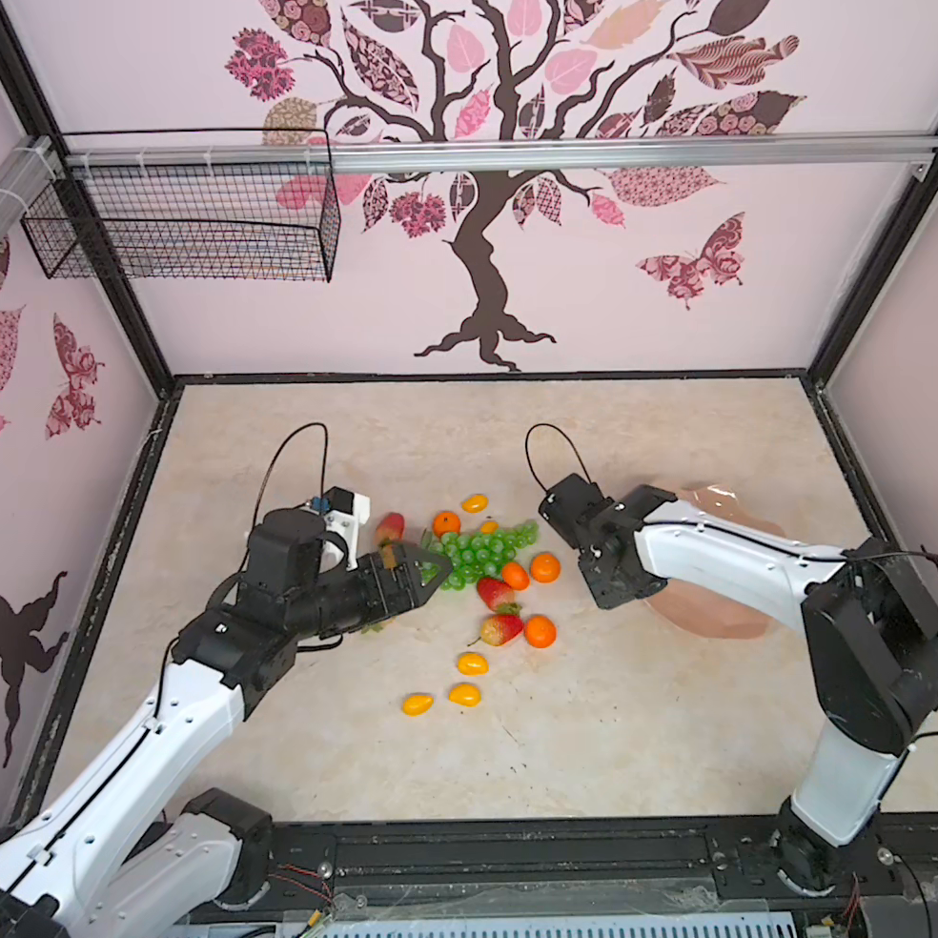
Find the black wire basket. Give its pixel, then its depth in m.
(152, 192), 0.943 m
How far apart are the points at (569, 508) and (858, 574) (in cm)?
29.1
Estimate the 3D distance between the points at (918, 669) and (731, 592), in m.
0.138
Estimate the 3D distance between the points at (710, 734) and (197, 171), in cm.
98.1
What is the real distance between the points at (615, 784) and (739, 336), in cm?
79.1
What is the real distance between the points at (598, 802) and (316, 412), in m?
0.741
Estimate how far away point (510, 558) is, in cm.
98.1
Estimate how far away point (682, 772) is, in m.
0.823
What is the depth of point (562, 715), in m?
0.867
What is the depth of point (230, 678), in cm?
53.8
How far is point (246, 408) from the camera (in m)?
1.201
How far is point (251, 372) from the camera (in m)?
1.262
